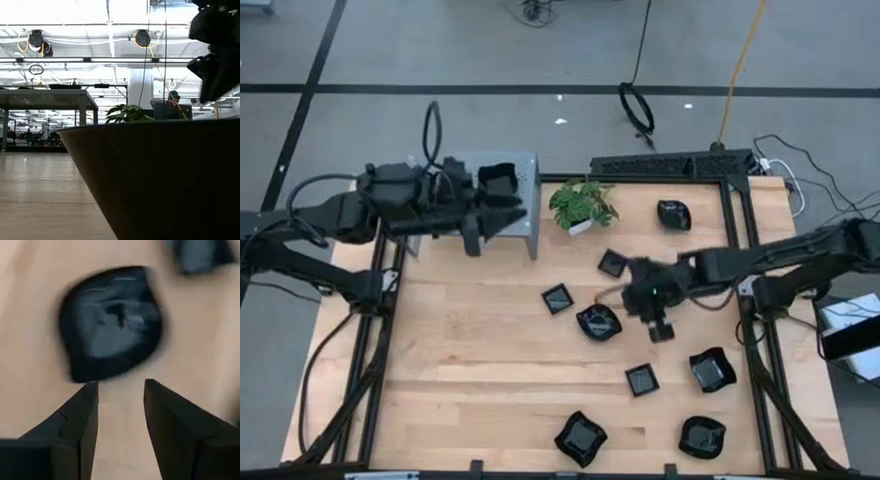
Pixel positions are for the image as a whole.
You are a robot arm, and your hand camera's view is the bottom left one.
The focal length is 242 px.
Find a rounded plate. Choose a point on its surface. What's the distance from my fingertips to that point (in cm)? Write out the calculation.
Where the fingertips would meet: pixel (119, 389), depth: about 10.9 cm
Rounded plate: pixel (109, 321), depth: about 19.7 cm
Ahead = object depth - fingertip depth = 19.7 - 10.9 = 8.8 cm
Right of the fingertips: about 0.1 cm
Down from the fingertips: about -4.1 cm
Distance = sqrt(ahead^2 + right^2 + down^2) = sqrt(8.8^2 + 0.1^2 + (-4.1)^2) = 9.7 cm
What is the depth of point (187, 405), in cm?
7.8
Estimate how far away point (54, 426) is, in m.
0.064
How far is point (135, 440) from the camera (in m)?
0.196
